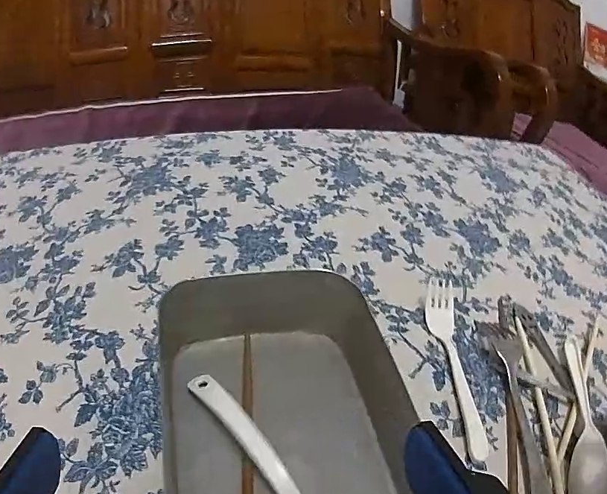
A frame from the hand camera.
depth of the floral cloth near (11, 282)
In this image, the depth of the floral cloth near (11, 282) is roughly 32.8 cm.

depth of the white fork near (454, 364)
In this image, the depth of the white fork near (454, 364) is roughly 30.0 cm.

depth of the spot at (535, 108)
In this image, the depth of the spot at (535, 108) is roughly 84.1 cm.

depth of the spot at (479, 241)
In this image, the depth of the spot at (479, 241) is roughly 45.0 cm.

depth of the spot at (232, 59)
In this image, the depth of the spot at (232, 59) is roughly 116.3 cm.

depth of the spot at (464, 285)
In this image, the depth of the spot at (464, 285) is roughly 38.6 cm.

